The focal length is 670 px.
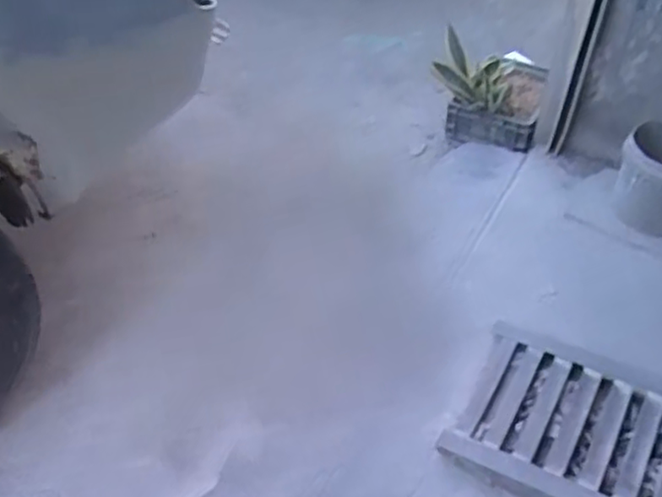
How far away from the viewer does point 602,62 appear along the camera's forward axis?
4.753 ft

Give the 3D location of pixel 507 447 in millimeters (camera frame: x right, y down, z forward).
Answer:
(336, 382, 1370)

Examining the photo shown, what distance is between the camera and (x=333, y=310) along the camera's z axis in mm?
1666

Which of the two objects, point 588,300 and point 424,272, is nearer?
point 588,300

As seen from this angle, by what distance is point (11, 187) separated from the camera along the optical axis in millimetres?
1245

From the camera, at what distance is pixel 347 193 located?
184.0 cm

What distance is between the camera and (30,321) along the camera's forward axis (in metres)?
1.313

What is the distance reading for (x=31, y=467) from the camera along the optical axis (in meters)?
1.400

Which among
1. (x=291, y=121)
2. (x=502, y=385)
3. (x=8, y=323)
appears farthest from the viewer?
(x=291, y=121)

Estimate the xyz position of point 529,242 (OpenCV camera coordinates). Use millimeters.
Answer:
(454, -18, 1613)

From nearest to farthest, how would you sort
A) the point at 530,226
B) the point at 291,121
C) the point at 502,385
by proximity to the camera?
the point at 502,385, the point at 530,226, the point at 291,121

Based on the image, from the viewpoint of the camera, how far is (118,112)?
1.239 meters

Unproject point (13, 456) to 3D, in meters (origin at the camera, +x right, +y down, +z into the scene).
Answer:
(-0.678, 0.441, 1.411)

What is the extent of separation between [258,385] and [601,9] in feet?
3.508

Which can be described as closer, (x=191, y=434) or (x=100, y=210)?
(x=191, y=434)

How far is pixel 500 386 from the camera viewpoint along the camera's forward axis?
1.455m

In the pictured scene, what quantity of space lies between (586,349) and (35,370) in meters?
1.215

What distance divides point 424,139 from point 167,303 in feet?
2.642

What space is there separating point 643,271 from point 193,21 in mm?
1066

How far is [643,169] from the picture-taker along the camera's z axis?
144.2cm

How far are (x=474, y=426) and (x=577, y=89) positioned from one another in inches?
30.06

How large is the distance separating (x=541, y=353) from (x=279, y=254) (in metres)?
0.677

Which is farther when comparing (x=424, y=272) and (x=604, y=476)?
(x=424, y=272)
